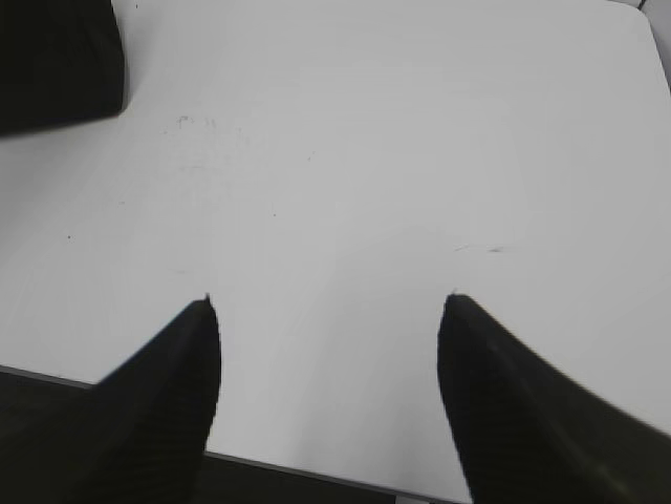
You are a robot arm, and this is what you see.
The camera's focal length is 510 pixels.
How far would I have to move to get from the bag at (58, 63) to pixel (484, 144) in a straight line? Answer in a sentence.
Measured in 3D, the distance from the bag at (58, 63) to pixel (484, 144) is 0.362 meters.
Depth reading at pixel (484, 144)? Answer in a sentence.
The camera depth at pixel (484, 144) is 0.470 meters.
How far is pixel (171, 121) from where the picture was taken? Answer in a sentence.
From the viewpoint of this photo, pixel (171, 121) is 0.468 meters away.
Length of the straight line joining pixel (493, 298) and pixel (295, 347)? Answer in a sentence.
Pixel (493, 298) and pixel (295, 347) are 0.150 meters apart.
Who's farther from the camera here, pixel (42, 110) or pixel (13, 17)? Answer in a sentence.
In this photo, of pixel (42, 110) and pixel (13, 17), the more distant one is pixel (42, 110).
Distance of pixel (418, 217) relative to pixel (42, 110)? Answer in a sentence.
The 3D distance between pixel (42, 110) and pixel (418, 217) comes to 0.325 meters.
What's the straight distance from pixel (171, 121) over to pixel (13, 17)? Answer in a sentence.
Measured point to point, pixel (171, 121) and pixel (13, 17) are 0.138 meters apart.
